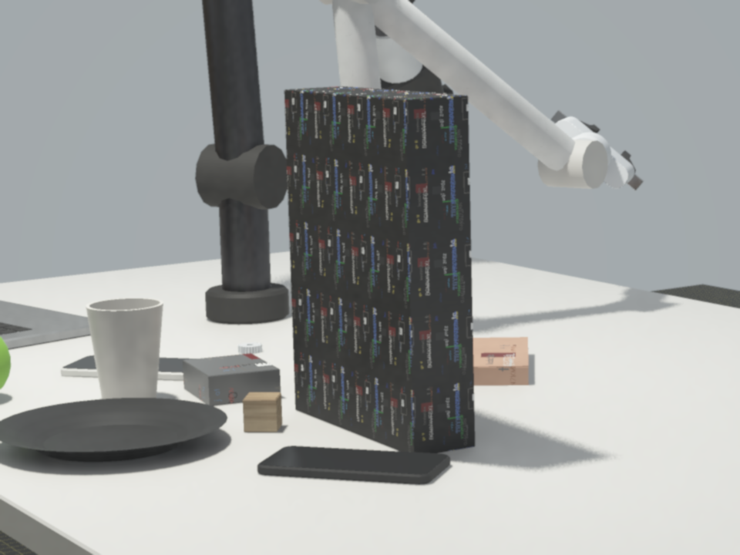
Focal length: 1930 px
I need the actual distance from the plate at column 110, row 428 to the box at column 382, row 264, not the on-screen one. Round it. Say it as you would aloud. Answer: thirty centimetres
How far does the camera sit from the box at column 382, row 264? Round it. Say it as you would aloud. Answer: one hundred fifty-nine centimetres
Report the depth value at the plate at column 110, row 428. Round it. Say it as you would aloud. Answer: one hundred sixty-nine centimetres
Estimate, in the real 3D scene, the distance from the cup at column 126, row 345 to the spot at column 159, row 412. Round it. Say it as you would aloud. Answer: nine centimetres
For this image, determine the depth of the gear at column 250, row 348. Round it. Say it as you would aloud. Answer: two hundred three centimetres
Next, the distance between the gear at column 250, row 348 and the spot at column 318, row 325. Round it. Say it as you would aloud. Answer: thirty-four centimetres
